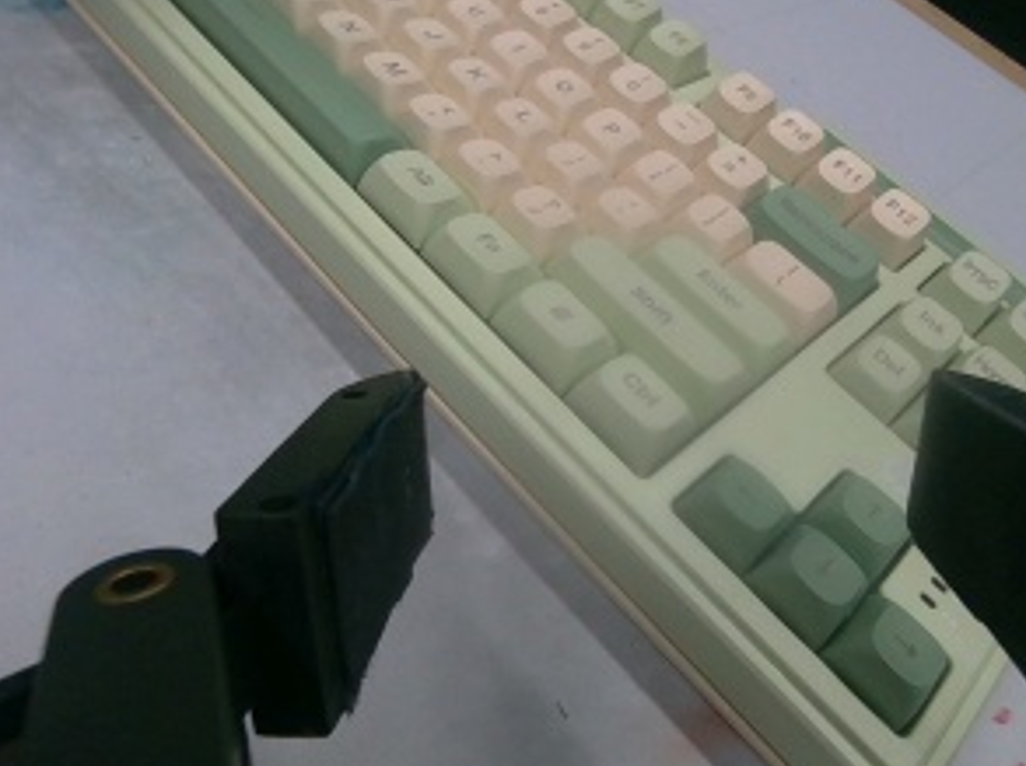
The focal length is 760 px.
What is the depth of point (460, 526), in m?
0.155
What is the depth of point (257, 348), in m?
0.165
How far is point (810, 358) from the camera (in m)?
0.179
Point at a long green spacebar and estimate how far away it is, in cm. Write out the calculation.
Position in the image: (327, 110)
Opposite edges: (255, 88), (303, 42)
Span in the image = √((303 − 255)² + (88 − 42)²) = 66 px
True span ≈ 1.6 cm
Depth = focal length × true span ÷ span in the image = 760 × 1.6 ÷ 66 = 18.4 cm
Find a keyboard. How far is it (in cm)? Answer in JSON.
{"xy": [670, 295], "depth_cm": 17.6}
